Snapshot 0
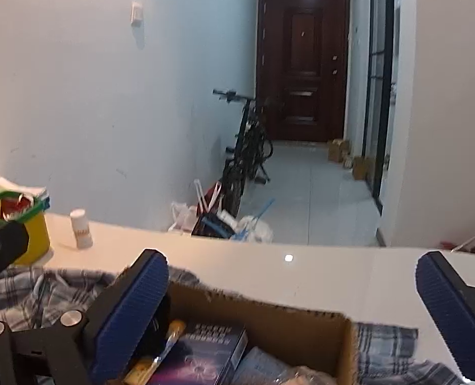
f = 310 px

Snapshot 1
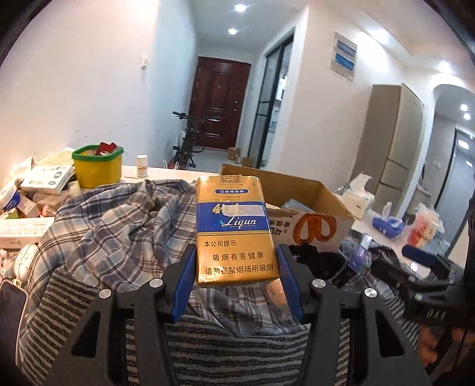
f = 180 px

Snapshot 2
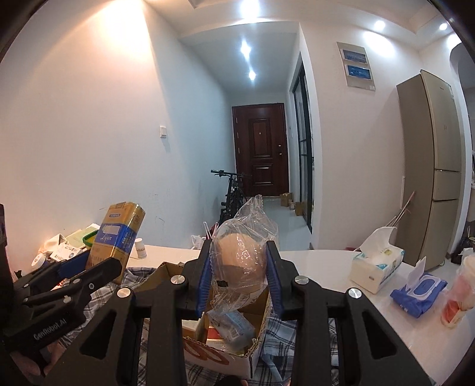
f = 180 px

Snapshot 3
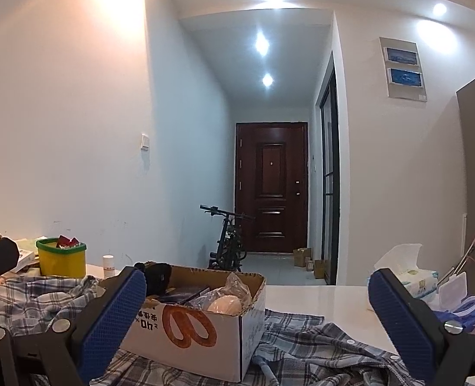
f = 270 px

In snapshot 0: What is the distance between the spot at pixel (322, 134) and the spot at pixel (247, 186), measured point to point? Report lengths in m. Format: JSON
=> {"value_m": 1.76}
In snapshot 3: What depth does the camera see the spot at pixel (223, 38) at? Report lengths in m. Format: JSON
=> {"value_m": 2.21}
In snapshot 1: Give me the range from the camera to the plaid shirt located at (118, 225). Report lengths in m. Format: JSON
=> {"value_m": 0.24}
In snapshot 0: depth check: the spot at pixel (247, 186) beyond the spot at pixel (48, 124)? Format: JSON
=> {"value": true}
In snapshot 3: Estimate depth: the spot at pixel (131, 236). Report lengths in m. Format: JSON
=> {"value_m": 1.41}
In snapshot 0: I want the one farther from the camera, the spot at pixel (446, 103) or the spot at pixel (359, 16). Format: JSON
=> {"value": "spot at pixel (359, 16)"}
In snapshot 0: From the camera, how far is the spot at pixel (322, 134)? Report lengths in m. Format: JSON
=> {"value_m": 3.98}
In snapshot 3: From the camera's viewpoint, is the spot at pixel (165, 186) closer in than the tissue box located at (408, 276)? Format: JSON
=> {"value": false}
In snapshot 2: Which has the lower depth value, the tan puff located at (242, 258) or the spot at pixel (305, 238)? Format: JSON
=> {"value": "tan puff located at (242, 258)"}
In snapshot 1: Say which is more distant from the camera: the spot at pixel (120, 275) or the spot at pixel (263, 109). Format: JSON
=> {"value": "spot at pixel (263, 109)"}
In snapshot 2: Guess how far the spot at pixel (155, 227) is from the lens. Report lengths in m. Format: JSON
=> {"value_m": 1.21}
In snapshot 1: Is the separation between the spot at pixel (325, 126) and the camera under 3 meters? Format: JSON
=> {"value": true}
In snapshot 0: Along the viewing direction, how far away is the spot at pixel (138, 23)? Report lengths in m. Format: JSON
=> {"value_m": 1.21}
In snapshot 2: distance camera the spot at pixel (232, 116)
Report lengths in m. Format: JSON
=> {"value_m": 3.90}
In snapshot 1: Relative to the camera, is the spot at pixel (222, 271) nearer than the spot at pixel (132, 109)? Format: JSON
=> {"value": true}
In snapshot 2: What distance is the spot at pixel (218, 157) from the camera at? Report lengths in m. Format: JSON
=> {"value_m": 2.86}
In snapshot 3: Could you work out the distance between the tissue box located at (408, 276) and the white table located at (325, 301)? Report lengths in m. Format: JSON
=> {"value_m": 0.18}
